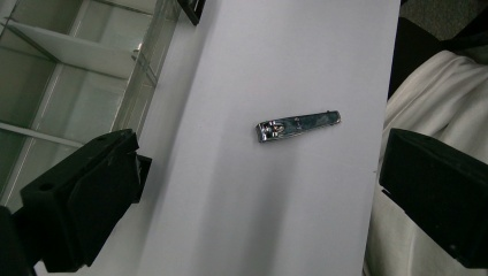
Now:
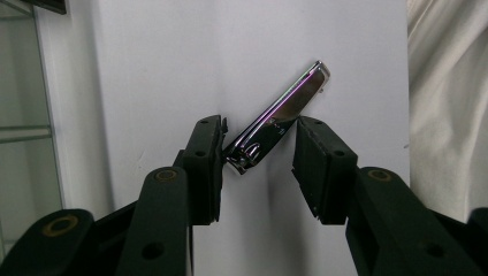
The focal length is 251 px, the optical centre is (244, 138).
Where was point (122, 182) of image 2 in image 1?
[185, 132]
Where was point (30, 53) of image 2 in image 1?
[166, 38]
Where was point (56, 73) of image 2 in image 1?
[173, 54]
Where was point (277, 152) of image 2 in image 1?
[292, 147]
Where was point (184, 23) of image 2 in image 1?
[259, 54]
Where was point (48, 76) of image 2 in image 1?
[167, 54]
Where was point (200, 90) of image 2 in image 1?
[256, 93]
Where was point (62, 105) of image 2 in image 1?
[168, 73]
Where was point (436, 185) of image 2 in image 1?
[391, 229]
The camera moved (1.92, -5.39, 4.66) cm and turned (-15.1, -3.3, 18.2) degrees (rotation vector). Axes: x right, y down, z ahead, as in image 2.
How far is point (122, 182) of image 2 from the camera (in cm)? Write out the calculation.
In image 1: (185, 132)
Lens distortion: small
With the camera's turn undone = (185, 132) rotated by (15.1, 3.3, -18.2) degrees = (189, 83)
Shift in y = 83 - 182 = -99 px
Pixels from centre = 83 - 138 = -55 px
Depth = (focal length · move down - pixels from centre · move ahead) / shift = (251 · (-5.39) - (-55) · 4.66) / (-99) = (-1352.89 - (-256.3)) / (-99) = -1096.59 / (-99) = 11.1 cm
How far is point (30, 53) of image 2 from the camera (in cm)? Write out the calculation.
In image 1: (166, 38)
Lens distortion: small
With the camera's turn undone = (166, 38) rotated by (15.1, 3.3, -18.2) degrees = (130, -12)
Shift in x = 130 - 30 = 100 px
Pixels from centre = 130 - 244 = -114 px
Depth = (focal length · move right - pixels from centre · move ahead) / shift = (251 · 1.92 - (-114) · 4.66) / 100 = (481.92 - (-531.24)) / 100 = 1013.16 / 100 = 10.1 cm
